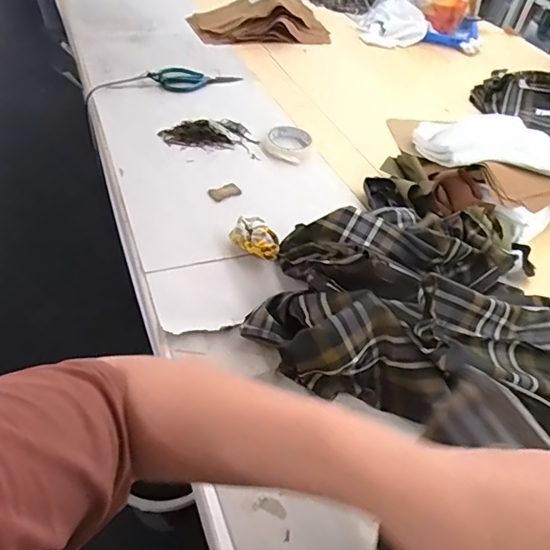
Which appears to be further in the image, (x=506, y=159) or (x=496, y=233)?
(x=506, y=159)

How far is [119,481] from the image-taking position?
0.946ft

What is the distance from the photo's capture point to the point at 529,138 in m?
0.752

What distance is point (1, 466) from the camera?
208 millimetres

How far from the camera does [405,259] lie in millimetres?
571

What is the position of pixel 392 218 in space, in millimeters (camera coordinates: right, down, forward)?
(166, -79, 664)

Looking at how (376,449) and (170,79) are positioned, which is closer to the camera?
(376,449)

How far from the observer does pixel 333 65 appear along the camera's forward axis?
1191 millimetres

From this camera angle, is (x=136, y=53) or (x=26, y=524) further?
(x=136, y=53)

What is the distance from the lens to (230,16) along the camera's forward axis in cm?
127.1

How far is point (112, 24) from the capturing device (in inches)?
49.73

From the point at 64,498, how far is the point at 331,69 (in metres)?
1.145

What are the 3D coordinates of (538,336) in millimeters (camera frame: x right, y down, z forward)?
(301, 70, 537)

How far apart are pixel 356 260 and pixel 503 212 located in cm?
32.9

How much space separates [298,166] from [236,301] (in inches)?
13.46

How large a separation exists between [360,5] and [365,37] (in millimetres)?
264

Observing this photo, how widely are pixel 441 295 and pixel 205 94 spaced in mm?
720

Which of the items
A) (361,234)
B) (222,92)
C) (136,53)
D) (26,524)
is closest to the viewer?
(26,524)

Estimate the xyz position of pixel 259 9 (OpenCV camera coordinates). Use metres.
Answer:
(-0.043, -0.720, 1.278)

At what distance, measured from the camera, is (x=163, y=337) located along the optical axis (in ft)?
1.764

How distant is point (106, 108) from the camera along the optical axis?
0.906 meters

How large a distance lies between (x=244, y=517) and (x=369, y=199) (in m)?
0.530

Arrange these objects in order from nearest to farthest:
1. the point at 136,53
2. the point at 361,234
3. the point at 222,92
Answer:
1. the point at 361,234
2. the point at 222,92
3. the point at 136,53
